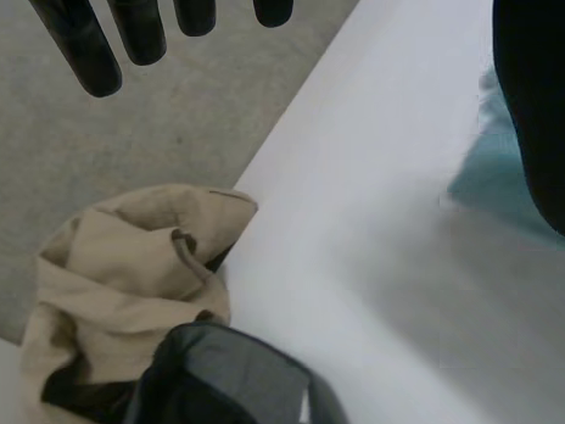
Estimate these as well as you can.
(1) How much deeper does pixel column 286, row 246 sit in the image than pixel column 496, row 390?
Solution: 22.8 cm.
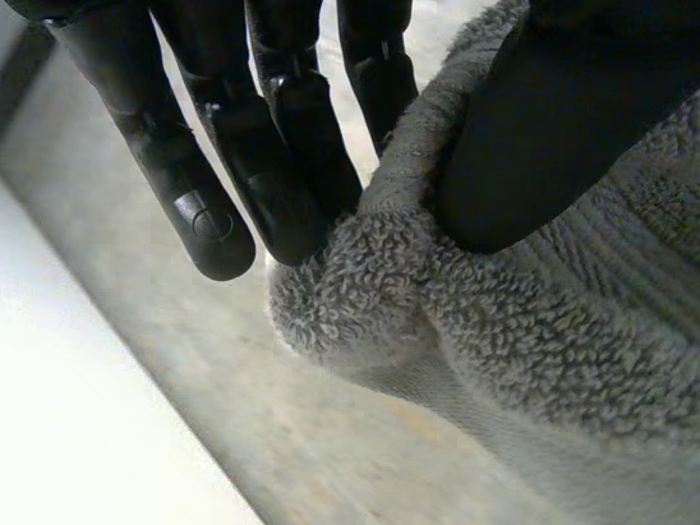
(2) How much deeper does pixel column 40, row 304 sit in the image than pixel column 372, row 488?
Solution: 17.9 cm.
